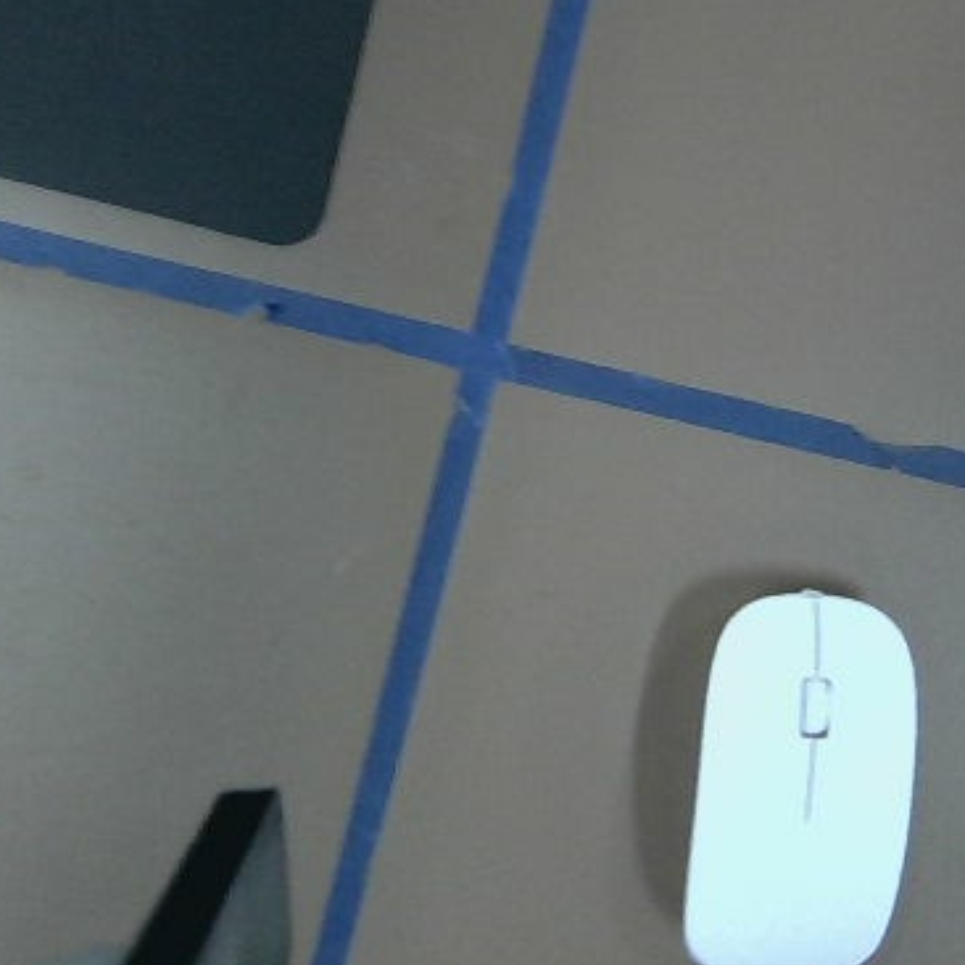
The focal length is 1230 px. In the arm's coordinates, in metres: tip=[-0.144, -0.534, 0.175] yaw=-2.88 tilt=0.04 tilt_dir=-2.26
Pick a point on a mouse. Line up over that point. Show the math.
Mouse: at (805, 779)
Going straight down, the gripper lands at: (586, 524)
Gap right in the image ~ 0.056 m
Gap up in the image ~ -0.065 m
Image right, in the arm's axes = (cos(yaw), sin(yaw)) = (cos(-2.88), sin(-2.88)) = (-0.966, -0.259)
Image up, in the arm's axes = (-sin(yaw), cos(yaw)) = (0.259, -0.966)
Move = gap right * image right + gap up * image up = 0.056 * (-0.966, -0.259) + (-0.065) * (0.259, -0.966) = (-0.071, 0.048) m
Target = tip + move = (-0.144, -0.534) + (-0.071, 0.048) = (-0.215, -0.486) m
Length of the move = sqrt((-0.071)**2 + 0.048**2) = 0.086 m
Lined up before moving (within 0.02 m)? 0.086 >= 0.02, so no
